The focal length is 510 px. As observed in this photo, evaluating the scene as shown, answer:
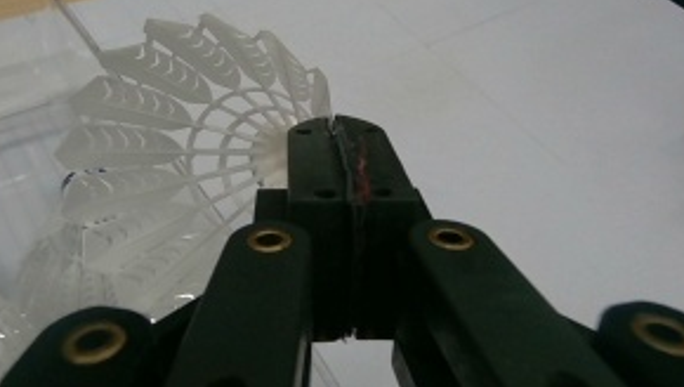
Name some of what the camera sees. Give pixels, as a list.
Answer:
- white shuttlecock [199,107]

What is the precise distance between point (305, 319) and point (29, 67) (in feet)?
1.026

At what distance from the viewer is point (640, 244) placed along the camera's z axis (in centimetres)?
31.7

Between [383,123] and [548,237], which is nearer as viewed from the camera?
[548,237]

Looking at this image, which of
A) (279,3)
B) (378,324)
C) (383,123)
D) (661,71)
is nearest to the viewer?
(378,324)

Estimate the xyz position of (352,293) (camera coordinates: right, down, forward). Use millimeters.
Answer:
(2, 18, 90)

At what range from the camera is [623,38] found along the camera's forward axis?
45.4cm

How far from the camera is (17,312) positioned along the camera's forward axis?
207 mm

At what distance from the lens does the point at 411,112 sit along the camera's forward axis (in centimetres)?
34.4

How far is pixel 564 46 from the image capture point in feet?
1.408

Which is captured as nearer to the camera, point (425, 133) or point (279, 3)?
point (425, 133)

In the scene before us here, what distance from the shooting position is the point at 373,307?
91mm

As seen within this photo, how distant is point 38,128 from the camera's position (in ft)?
0.893

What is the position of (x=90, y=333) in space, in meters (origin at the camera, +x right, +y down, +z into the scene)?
(-0.031, 0.017, 0.060)

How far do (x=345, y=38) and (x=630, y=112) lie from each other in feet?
0.716

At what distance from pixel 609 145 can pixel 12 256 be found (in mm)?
370

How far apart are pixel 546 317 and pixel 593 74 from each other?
0.403 metres

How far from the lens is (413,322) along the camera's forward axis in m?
0.083
